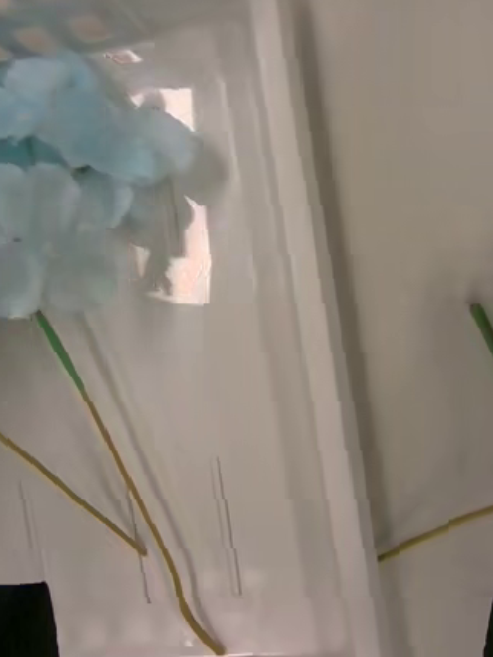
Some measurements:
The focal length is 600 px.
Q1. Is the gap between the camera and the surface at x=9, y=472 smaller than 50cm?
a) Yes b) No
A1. a

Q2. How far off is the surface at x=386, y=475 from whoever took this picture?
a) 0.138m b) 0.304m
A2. b

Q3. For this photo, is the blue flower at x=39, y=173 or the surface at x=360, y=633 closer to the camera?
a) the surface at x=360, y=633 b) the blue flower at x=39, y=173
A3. b

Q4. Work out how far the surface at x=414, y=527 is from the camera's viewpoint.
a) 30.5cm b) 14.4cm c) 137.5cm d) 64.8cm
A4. a

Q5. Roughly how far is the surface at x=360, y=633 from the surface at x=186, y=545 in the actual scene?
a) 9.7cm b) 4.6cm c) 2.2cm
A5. a

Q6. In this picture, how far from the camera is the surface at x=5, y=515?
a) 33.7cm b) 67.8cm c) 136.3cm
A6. a

